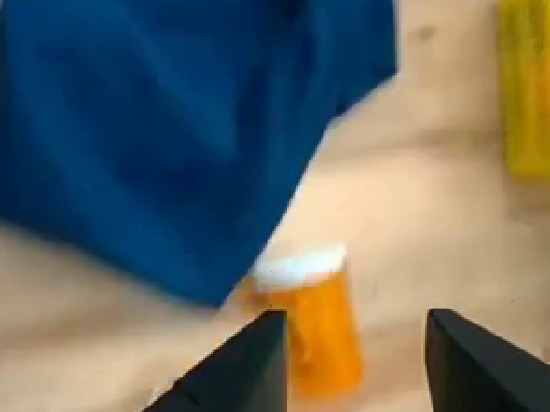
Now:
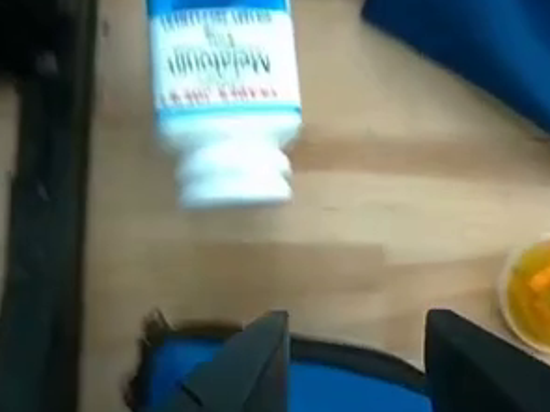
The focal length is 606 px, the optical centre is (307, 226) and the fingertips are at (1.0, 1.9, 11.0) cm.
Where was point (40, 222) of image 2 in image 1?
out of view
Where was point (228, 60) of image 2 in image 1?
out of view
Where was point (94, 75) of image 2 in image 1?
out of view
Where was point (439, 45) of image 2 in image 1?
[62, 235]
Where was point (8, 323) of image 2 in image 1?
out of view
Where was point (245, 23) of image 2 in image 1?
out of view
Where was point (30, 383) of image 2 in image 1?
out of view
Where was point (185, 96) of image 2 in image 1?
out of view
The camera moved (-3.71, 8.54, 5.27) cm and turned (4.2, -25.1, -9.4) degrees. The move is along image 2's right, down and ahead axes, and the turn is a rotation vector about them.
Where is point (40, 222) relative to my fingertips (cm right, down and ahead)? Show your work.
Same point in image 1: out of view, so can't triangulate
Depth by eye ≈ 19.8 cm
Right of the camera = (x − centre x) × depth ÷ focal length = (40 − 307) × 19.8 ÷ 606 = -8.7 cm
Down from the camera = (y − centre y) × depth ÷ focal length = (222 − 226) × 19.8 ÷ 606 = -0.1 cm
Offset = (right, down, depth) − fingertips = (-8.7, -0.1, 19.8) − (1.0, 1.9, 11.0) = (-9.7, -2.0, 8.8) cm
Would the fingertips close on that exact spot? no
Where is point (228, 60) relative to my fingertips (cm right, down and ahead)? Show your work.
Same point in image 1: out of view, so can't triangulate
Depth by eye ≈ 19.5 cm
Right of the camera = (x − centre x) × depth ÷ focal length = (228 − 307) × 19.5 ÷ 606 = -2.5 cm
Down from the camera = (y − centre y) × depth ÷ focal length = (60 − 226) × 19.5 ÷ 606 = -5.3 cm
Offset = (right, down, depth) − fingertips = (-2.5, -5.3, 19.5) − (1.0, 1.9, 11.0) = (-3.5, -7.2, 8.5) cm
Would the fingertips close on that exact spot? no
